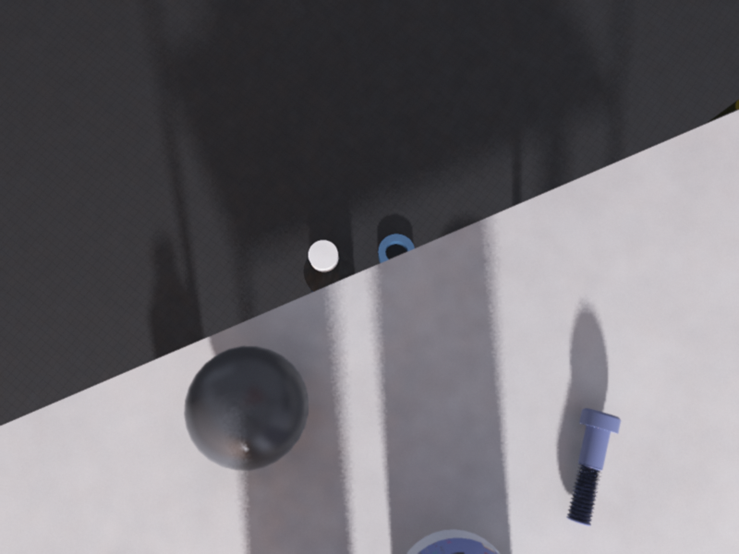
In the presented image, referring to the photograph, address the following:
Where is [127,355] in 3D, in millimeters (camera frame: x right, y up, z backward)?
(-337, -109, -797)

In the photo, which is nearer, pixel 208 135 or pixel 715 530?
pixel 715 530

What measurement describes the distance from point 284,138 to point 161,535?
2.165 feet

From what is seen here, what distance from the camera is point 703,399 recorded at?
0.30m

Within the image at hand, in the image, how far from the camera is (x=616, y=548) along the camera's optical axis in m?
0.28

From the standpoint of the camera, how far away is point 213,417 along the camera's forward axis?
0.24 m

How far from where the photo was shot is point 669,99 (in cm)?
86.8

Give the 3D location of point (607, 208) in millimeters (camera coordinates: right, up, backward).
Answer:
(131, 38, -315)

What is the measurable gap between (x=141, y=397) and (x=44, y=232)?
648 millimetres

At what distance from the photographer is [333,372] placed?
298 millimetres

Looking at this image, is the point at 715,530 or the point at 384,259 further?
the point at 384,259

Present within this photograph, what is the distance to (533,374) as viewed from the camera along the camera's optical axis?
299 mm

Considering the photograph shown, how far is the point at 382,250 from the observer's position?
805 millimetres

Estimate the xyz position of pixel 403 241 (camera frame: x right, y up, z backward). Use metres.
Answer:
(0.048, 0.050, -0.807)

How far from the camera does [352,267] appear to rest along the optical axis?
67.5cm

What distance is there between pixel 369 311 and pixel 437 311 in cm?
3.6

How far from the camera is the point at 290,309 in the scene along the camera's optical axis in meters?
0.30

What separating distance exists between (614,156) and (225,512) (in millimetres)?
774

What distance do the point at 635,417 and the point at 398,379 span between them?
12.4cm

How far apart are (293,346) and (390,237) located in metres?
0.52

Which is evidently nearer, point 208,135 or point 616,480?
point 616,480
